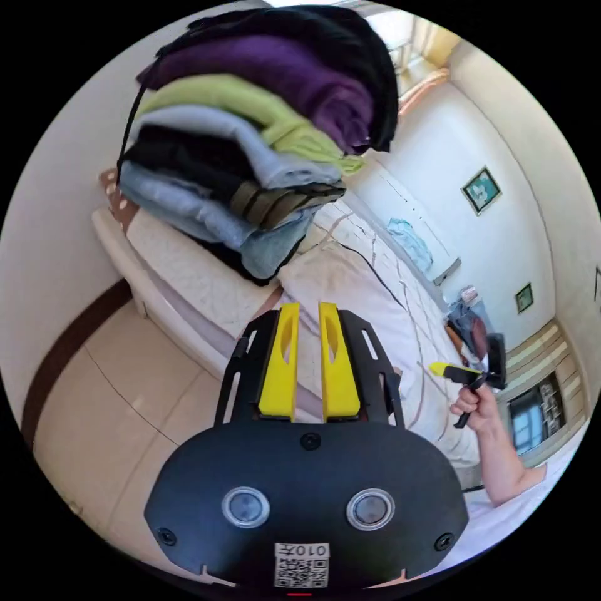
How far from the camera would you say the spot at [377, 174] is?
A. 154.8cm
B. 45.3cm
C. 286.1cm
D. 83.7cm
A. 154.8cm
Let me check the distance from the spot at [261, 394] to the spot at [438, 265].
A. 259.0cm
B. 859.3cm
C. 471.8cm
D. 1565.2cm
A. 259.0cm
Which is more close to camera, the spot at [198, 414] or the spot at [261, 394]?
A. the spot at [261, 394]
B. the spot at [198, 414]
A. the spot at [261, 394]
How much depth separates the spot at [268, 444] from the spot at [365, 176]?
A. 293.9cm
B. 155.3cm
B. 155.3cm
